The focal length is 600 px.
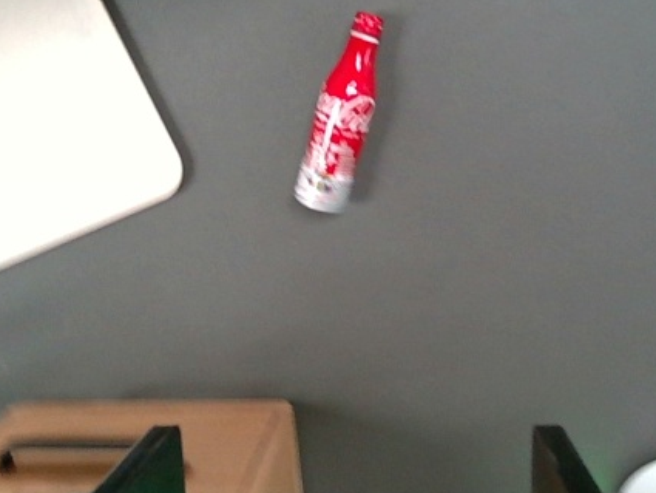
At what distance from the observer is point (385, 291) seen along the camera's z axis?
0.651 metres

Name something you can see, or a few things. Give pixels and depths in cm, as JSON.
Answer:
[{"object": "tray", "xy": [11, 108], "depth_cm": 63.8}]

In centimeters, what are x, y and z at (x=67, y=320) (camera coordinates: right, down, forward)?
(-29.3, 8.4, 70.4)

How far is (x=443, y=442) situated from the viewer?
0.698m

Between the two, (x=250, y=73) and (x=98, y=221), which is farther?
(x=98, y=221)

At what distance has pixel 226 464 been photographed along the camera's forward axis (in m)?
0.608

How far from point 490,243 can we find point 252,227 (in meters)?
0.254

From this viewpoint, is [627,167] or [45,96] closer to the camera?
[627,167]

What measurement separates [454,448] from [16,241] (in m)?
0.547

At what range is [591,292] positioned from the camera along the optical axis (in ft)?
2.050

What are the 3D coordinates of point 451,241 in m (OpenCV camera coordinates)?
(0.132, -0.005, 0.627)

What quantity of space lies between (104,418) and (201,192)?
0.285 m

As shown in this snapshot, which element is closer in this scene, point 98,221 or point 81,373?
point 98,221

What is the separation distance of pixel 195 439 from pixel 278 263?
205 millimetres

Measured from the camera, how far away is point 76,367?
0.720 metres

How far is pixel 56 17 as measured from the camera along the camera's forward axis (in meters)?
0.605

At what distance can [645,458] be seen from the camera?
675 millimetres

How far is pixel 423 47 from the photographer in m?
0.573
